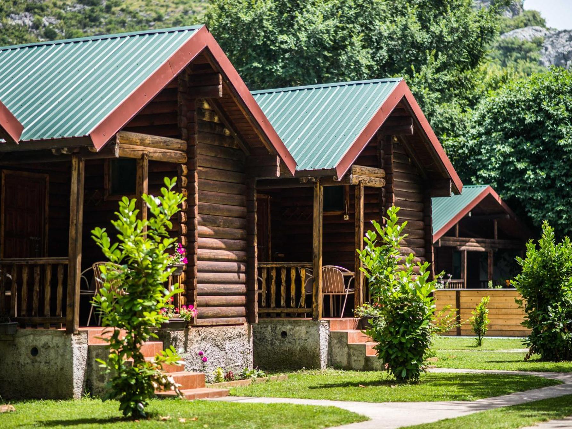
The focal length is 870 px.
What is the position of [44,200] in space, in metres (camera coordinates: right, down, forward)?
(-4.59, -0.26, 16.52)

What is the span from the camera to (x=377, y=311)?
1545cm

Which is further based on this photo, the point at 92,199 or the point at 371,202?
the point at 371,202

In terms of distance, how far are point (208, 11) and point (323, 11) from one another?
862 cm

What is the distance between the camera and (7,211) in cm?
1581

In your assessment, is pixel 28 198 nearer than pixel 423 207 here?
Yes

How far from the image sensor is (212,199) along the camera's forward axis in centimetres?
1628

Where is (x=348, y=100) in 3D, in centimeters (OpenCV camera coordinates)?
(145, -263, 2017)

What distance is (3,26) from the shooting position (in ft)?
238

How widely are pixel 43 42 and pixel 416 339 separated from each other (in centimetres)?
913

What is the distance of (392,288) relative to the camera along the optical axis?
14.8m

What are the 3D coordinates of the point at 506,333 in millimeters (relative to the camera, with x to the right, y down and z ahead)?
(7399, 3971, 29198)

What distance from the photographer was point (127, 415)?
10989 mm

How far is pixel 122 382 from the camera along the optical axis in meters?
10.7

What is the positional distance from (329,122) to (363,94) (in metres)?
1.25

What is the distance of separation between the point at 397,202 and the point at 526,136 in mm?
16033

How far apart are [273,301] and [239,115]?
427 centimetres

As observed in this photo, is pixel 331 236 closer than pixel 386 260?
No

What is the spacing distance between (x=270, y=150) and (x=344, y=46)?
23.6m

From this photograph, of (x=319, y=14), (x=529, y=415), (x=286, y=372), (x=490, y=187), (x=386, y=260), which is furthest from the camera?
(x=319, y=14)

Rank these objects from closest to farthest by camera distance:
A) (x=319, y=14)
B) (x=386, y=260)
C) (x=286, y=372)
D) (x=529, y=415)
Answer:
(x=529, y=415)
(x=386, y=260)
(x=286, y=372)
(x=319, y=14)

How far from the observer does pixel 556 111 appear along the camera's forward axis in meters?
34.0

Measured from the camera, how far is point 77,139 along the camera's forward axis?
1260 cm
